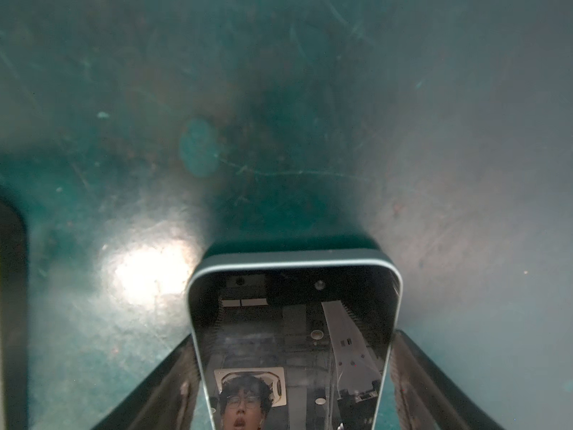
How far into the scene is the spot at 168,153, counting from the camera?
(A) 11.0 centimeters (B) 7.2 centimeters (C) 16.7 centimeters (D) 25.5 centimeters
B

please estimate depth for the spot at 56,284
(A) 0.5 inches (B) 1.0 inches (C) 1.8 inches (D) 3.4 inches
D

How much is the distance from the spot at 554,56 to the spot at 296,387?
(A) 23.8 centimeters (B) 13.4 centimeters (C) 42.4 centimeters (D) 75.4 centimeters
B

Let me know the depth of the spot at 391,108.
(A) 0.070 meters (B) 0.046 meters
A

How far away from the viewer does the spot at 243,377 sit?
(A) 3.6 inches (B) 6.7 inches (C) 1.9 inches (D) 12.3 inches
A

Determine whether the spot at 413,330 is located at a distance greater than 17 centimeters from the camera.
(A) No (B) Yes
A

